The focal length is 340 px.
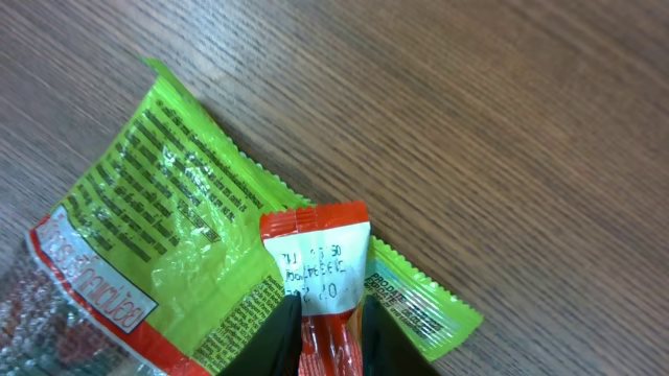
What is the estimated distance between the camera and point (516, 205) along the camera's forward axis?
0.129 metres

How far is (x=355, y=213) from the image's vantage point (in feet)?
0.331

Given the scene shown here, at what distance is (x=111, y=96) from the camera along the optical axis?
134 millimetres

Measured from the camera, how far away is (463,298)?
5.07 inches

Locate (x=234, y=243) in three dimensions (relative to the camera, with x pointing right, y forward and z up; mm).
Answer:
(-34, 118, -20)

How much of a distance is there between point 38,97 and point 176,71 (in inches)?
2.25

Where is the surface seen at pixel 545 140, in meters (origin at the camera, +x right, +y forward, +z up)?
(0.082, 0.129, 0.018)

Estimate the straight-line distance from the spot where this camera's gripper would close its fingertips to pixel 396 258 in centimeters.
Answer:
3.0

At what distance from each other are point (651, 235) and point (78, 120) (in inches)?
8.93

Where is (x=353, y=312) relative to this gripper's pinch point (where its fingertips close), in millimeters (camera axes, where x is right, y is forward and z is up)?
(7, 4, -2)

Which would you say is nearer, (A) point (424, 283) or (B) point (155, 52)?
(A) point (424, 283)

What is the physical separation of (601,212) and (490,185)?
4.3 cm

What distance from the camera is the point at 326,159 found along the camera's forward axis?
0.430 ft

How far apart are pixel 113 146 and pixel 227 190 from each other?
4.2cm

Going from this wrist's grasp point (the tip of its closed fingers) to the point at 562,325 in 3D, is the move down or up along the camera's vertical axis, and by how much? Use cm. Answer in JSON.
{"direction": "down", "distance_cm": 1.8}

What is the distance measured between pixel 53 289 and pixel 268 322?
0.081 metres

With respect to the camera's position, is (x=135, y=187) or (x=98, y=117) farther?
(x=98, y=117)

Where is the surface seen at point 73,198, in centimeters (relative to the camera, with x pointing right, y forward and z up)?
(-8.8, 11.5, -0.4)

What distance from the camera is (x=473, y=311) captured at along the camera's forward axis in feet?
0.380

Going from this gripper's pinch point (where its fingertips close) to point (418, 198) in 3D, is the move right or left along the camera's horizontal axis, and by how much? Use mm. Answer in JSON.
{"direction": "right", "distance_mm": 34}

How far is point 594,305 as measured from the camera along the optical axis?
127 mm

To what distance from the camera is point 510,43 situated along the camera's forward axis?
13.0 centimetres

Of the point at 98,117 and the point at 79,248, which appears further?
the point at 98,117

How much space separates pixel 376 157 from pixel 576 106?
79mm

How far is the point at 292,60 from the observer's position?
0.132 meters
